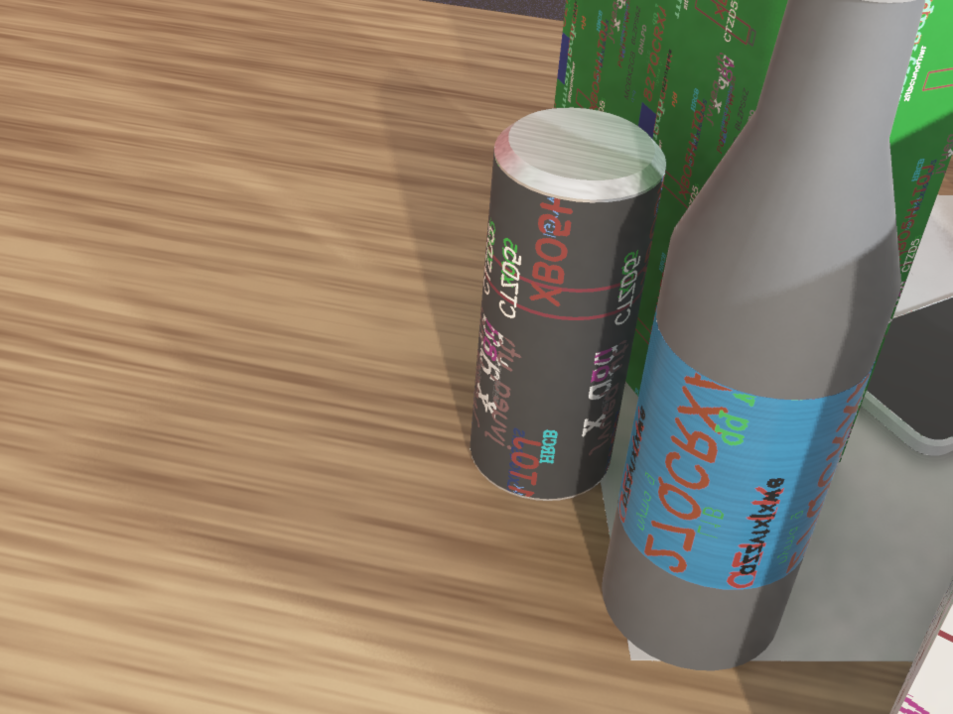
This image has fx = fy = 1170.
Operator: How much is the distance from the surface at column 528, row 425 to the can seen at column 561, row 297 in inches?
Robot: Roughly 2.2 inches
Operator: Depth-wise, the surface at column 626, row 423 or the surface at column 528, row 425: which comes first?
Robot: The surface at column 528, row 425
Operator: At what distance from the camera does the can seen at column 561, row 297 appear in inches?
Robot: Roughly 14.2 inches
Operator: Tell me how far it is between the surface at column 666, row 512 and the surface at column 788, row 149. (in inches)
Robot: Roughly 4.5 inches
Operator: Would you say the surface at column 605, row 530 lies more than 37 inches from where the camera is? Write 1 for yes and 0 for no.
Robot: 0
